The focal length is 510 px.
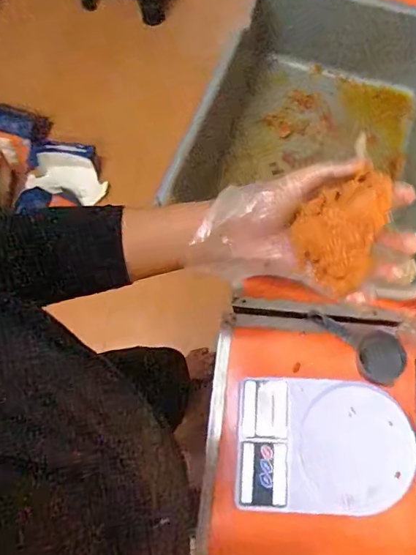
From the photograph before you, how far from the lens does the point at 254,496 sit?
2.049ft

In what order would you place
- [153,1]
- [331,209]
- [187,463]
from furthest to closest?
[153,1] → [187,463] → [331,209]

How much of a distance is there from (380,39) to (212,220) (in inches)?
20.67

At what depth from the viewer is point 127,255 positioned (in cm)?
48.6

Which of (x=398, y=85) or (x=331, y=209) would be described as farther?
(x=398, y=85)

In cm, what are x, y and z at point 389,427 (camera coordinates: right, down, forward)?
(22.2, 18.2, 62.3)

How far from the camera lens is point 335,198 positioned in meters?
0.426

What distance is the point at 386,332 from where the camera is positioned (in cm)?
66.8

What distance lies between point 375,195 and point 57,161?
5.171 feet

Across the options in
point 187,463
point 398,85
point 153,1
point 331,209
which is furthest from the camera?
point 153,1

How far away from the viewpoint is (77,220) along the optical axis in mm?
487

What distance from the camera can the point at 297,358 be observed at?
0.687 meters

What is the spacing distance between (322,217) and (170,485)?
1.355ft

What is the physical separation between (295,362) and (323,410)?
2.84 inches

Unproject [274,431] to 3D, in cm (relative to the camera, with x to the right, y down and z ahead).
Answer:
(8.5, 19.0, 65.0)

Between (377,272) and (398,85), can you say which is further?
(398,85)

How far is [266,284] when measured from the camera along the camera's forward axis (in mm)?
724

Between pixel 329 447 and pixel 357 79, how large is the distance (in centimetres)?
58.6

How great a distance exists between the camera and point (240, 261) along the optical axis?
1.565ft

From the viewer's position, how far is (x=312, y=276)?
0.459 meters

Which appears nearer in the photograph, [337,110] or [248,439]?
[248,439]

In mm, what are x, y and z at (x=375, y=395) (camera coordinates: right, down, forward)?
(211, 146, 639)

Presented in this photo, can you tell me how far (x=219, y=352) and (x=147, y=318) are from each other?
0.105m
